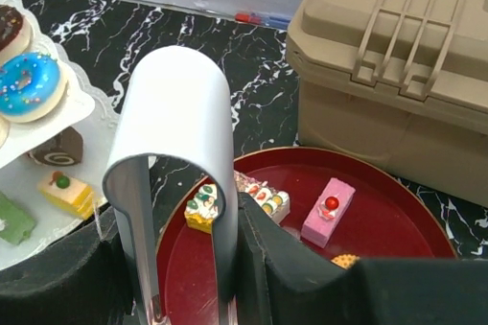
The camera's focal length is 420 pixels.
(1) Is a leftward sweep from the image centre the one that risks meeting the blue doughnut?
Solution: yes
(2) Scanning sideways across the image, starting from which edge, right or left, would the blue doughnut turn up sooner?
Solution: left
